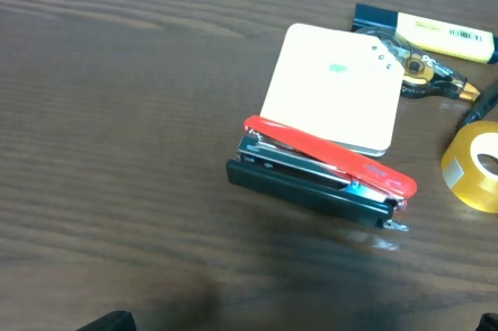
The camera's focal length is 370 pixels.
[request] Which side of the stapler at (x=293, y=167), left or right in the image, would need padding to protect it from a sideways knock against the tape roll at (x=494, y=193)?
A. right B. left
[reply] A
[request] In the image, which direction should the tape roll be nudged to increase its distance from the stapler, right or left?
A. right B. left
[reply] A
